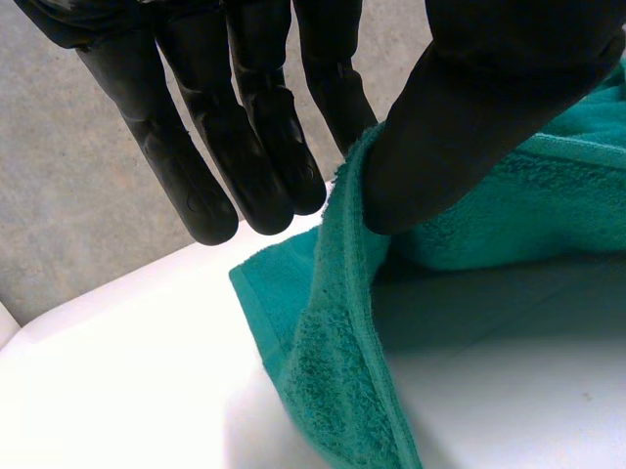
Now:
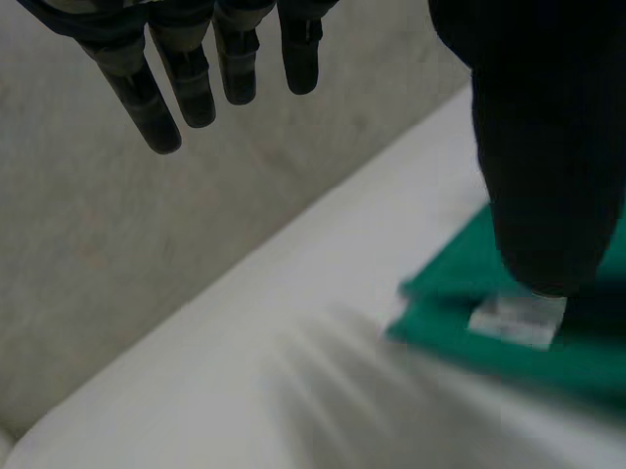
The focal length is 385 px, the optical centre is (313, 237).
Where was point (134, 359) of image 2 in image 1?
[140, 279]
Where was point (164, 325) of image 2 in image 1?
[173, 257]
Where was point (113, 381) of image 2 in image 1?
[117, 294]
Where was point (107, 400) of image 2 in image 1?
[109, 307]
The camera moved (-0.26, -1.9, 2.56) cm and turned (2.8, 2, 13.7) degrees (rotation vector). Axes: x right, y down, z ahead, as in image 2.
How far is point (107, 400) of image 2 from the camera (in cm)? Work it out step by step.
Same point in image 1: (109, 307)
Lens distortion: small
Corrected for the turn = (109, 307) rotated by (-2.8, -2, -13.7) degrees = (114, 378)
Disparity in y = 378 - 400 = -22 px
Pixels from centre = 378 - 237 = 141 px
Depth = (focal length * move down - pixels from centre * move ahead) / disparity = (385 * (-1.9) - 141 * 2.56) / (-22) = (-731.5 - 360.96) / (-22) = -1092.46 / (-22) = 49.7 cm
